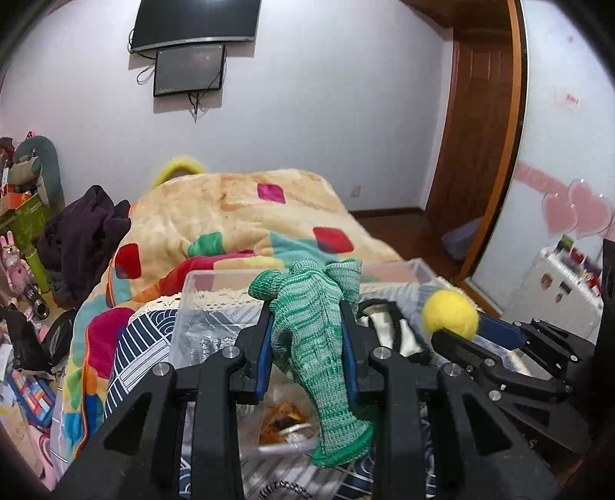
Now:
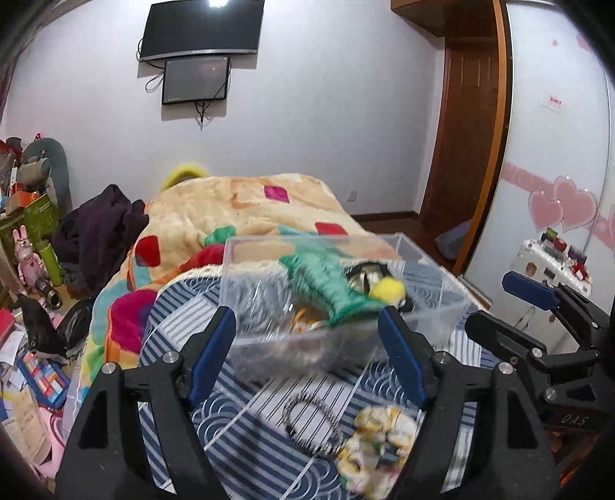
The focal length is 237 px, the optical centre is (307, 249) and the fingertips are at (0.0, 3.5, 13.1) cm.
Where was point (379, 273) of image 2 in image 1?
[387, 314]
